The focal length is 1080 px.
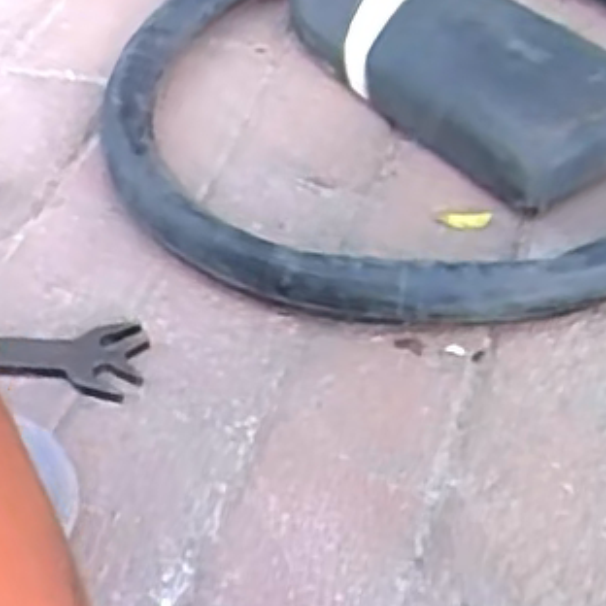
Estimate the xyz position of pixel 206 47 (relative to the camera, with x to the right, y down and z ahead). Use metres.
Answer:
(-0.073, -0.194, 0.814)

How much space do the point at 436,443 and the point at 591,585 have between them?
4.03 inches

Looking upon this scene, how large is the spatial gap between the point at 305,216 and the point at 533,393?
191 millimetres

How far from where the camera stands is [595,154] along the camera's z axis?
66.1 cm

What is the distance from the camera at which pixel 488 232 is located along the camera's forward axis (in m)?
0.66

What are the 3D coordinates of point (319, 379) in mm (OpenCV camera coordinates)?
(9, 41, 584)

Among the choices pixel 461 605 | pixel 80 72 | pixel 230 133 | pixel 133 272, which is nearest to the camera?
pixel 461 605

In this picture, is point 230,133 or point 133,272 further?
point 230,133

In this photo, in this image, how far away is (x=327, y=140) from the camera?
0.73 metres

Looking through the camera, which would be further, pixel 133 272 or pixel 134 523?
pixel 133 272

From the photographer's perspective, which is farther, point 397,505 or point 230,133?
point 230,133

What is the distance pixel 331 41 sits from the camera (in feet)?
2.53

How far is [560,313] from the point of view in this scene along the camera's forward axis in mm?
595

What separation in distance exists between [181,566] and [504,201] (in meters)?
0.30

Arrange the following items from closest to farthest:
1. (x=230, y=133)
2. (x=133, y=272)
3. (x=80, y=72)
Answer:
(x=133, y=272) → (x=230, y=133) → (x=80, y=72)

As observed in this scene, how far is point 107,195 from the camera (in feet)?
2.27

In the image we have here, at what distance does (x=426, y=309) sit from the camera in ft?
1.94

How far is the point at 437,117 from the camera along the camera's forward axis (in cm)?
70.4

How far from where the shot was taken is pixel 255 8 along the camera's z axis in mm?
842

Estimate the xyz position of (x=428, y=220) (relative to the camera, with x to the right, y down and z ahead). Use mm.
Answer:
(78, -52, 671)

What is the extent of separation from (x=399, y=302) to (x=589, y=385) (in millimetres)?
110

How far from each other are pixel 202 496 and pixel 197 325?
4.51 inches

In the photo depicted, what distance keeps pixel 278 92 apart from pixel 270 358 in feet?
0.82
